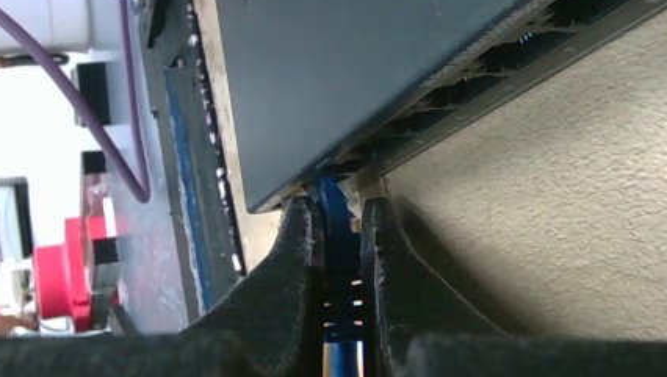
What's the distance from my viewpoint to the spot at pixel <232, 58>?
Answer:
around 16.6 cm
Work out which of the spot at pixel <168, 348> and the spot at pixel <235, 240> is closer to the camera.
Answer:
the spot at pixel <168, 348>
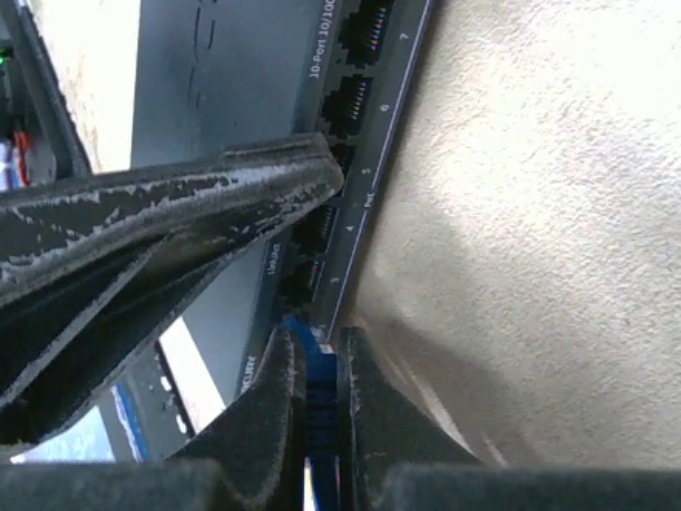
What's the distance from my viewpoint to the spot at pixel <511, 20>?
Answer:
around 11.9 cm
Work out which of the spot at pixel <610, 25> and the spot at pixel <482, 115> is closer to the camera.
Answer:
the spot at pixel <610, 25>
